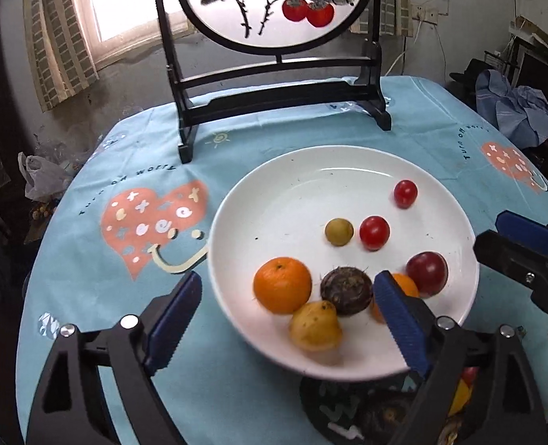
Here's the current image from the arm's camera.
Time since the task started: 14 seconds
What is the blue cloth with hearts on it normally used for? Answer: It is used to cover and protect a table.
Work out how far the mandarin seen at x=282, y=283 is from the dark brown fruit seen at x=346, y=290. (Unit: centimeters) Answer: 5.0
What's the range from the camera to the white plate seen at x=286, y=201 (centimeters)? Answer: 27.0
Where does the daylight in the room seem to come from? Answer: A window at the upper left
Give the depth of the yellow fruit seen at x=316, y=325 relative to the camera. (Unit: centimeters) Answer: 15.1
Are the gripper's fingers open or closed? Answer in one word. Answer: Open
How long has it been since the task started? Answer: It has been 14 seconds since the task started.
